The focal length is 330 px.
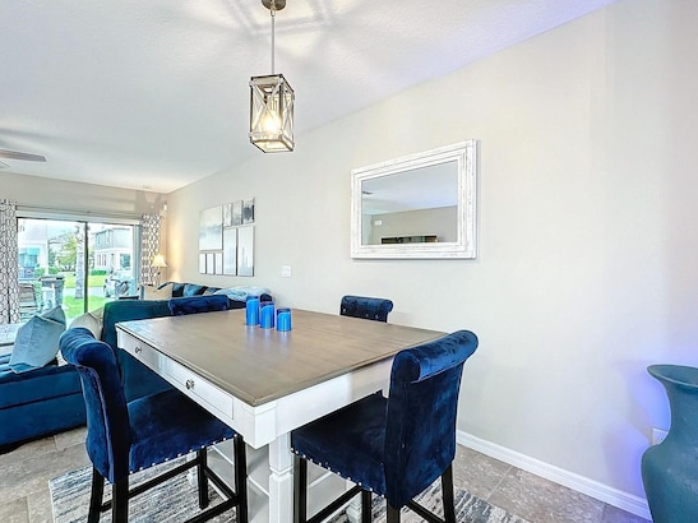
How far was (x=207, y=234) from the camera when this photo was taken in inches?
215

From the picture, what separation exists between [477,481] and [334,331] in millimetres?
1243

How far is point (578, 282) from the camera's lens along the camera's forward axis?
1903 millimetres

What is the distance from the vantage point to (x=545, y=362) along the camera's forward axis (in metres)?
2.02

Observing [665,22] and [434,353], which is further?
[665,22]

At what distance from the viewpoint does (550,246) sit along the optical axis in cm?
200

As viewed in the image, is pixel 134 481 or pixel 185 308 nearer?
pixel 134 481

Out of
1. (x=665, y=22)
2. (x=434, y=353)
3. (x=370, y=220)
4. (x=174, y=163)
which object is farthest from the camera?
(x=174, y=163)

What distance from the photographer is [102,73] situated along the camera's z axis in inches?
97.6

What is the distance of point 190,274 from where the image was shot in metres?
6.03

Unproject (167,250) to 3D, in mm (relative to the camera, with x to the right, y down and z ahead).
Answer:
(-3716, -214, 6828)

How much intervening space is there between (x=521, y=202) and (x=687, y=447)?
139 cm

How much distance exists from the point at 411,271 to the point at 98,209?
611cm

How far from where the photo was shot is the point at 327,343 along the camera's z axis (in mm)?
1564

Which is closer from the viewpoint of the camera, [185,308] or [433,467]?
[433,467]

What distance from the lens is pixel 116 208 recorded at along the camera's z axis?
625cm

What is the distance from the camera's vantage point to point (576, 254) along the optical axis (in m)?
1.91

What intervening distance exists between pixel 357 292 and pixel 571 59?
2210mm

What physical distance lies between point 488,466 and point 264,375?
5.88 ft

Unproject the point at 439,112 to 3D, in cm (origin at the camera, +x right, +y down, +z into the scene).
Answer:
(68, -112, 250)

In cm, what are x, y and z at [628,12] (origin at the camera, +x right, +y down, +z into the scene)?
(148, -132, 176)

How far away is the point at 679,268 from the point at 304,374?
1851 mm

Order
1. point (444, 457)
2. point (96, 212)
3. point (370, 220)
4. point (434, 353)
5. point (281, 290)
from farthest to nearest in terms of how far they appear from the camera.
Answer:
point (96, 212) > point (281, 290) > point (370, 220) > point (444, 457) > point (434, 353)
